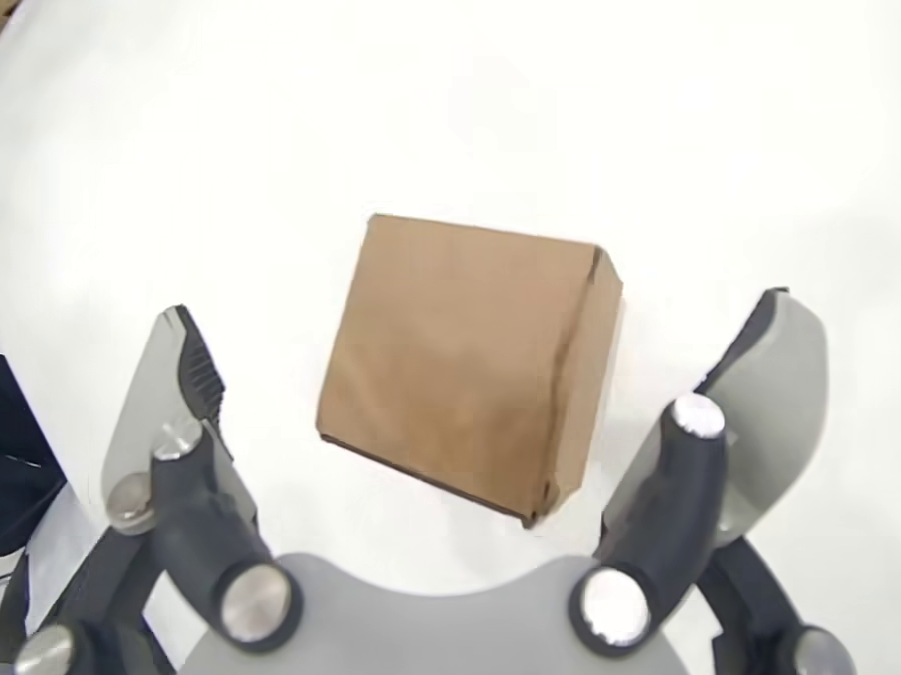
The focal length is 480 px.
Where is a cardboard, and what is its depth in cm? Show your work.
Location: (466, 371)
Edges: (441, 485), (496, 231)
Span in the image = √((496 - 441)² + (485 - 231)²) = 260 px
Physical span ≈ 7.7 cm
Depth = focal length · physical span / span in the image = 480 · 7.7 / 260 = 14.2 cm
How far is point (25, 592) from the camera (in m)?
0.642
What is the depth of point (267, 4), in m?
0.337
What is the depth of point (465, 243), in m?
0.149
